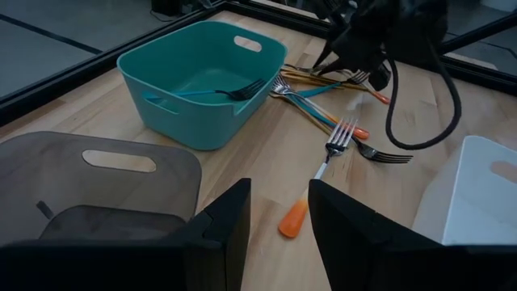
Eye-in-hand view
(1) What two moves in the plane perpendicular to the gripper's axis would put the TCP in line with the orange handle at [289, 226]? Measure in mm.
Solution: right: 18 millimeters / down: 106 millimeters
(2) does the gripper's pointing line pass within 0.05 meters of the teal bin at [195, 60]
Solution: no
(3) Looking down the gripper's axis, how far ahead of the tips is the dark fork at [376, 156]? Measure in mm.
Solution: 227 millimeters
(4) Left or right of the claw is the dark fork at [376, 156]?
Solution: right
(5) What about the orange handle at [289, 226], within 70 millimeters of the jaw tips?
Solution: no
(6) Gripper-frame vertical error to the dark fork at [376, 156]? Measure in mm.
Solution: down: 74 millimeters
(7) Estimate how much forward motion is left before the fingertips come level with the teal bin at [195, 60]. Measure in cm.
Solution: 33.3 centimeters
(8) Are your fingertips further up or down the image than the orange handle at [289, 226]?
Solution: up
